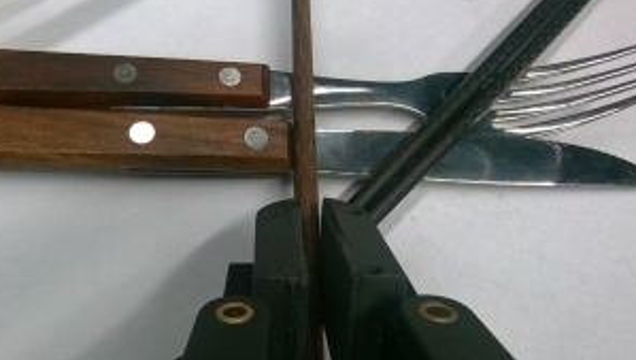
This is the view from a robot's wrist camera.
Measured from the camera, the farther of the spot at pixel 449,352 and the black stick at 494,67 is the black stick at 494,67.
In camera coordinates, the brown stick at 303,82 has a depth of 131 mm.
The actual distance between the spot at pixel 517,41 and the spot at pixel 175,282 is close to 125 mm.
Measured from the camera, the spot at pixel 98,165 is 107 mm away.
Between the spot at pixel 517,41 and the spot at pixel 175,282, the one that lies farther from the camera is the spot at pixel 517,41.
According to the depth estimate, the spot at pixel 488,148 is 135 mm from the camera.
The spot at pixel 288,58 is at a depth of 142 mm.
